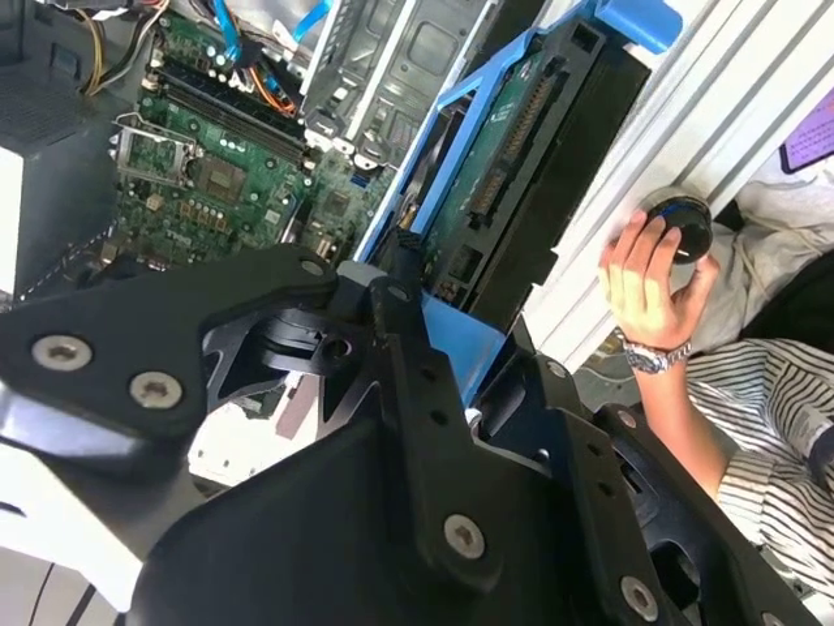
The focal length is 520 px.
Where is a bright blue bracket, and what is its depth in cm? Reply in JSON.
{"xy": [647, 22], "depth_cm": 11.4}
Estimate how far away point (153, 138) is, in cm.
46.7
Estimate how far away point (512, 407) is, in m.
0.123
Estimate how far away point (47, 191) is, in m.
0.396
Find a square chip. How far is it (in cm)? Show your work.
Location: (222, 179)
Edge pixels: (199, 170), (240, 188)
Size in pixels = √((240 - 199)² + (188 - 170)²) = 45 px
Actual size ≈ 4.1 cm
Depth = focal length · actual size / size in pixels = 520 · 4.1 / 45 = 47.4 cm
